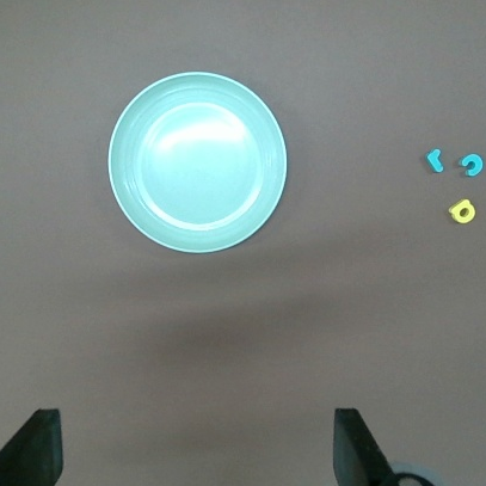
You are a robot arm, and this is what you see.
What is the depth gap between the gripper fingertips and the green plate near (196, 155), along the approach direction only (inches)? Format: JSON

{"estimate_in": 14.8}

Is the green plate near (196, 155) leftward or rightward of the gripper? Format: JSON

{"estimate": "left"}

